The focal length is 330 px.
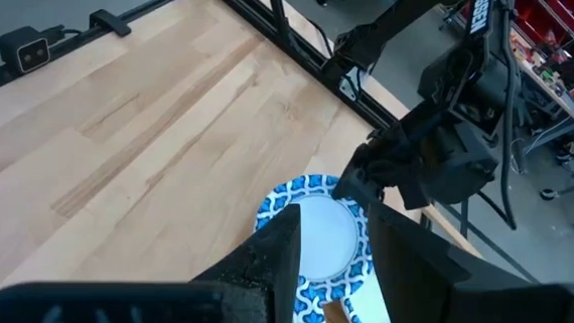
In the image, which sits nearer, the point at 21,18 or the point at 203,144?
the point at 203,144

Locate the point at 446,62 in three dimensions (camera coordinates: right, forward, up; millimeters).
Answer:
(185, 366, 114)

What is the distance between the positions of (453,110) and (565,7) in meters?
4.417

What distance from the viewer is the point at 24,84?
18.06 inches

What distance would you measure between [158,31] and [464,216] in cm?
232.8

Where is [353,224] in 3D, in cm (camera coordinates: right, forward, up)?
(10.8, 51.7, -10.2)

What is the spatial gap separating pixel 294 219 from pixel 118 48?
0.585 meters

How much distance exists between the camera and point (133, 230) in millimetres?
441

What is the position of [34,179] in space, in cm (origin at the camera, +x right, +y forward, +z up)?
(-31.1, 41.3, -2.2)

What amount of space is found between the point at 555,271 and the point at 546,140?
4.572 ft

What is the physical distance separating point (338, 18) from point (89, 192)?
2.776m

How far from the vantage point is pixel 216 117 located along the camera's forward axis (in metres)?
0.591

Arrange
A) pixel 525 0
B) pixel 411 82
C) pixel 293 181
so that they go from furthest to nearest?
1. pixel 525 0
2. pixel 411 82
3. pixel 293 181

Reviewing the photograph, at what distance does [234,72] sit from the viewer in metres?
0.667

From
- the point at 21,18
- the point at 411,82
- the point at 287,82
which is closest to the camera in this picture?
the point at 287,82

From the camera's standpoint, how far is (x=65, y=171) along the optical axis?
433mm

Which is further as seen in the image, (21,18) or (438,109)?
(21,18)

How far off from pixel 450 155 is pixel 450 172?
0.018 metres

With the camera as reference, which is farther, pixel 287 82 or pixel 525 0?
pixel 525 0

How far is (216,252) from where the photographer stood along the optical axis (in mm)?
481

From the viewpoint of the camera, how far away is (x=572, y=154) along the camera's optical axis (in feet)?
12.172

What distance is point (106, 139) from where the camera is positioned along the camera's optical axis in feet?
1.568

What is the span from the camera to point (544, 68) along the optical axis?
2.735 m
